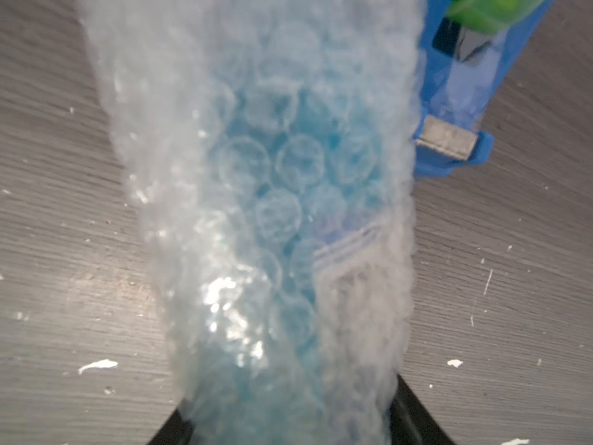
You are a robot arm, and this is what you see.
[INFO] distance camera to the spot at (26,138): 0.097 metres
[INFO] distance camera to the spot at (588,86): 0.141 metres
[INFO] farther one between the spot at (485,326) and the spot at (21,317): the spot at (485,326)
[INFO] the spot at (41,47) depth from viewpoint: 0.093 metres
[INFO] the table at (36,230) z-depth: 0.104 metres
